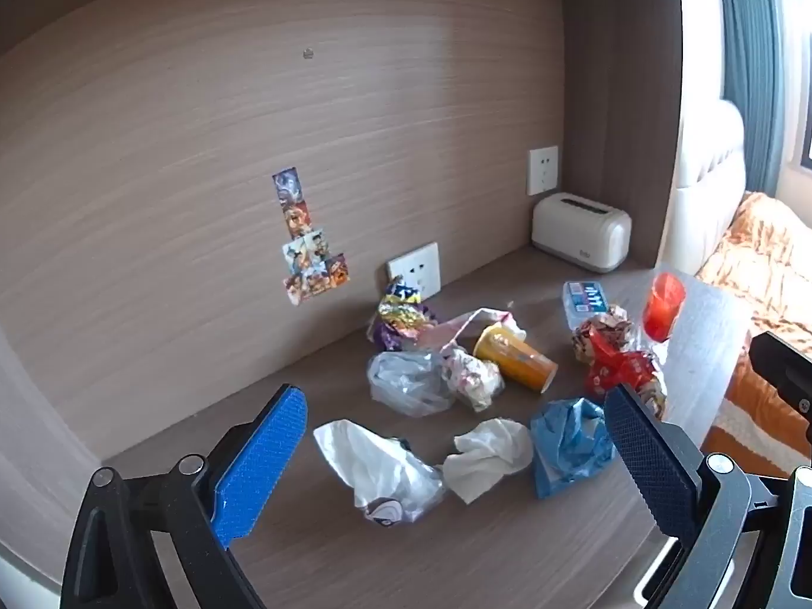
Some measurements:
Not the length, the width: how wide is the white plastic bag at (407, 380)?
7.8 centimetres
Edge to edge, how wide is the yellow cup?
4.2 centimetres
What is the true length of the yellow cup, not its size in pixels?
9.2 centimetres
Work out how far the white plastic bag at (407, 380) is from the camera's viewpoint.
36.4 centimetres
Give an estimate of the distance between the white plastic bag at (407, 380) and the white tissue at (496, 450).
11.8 centimetres
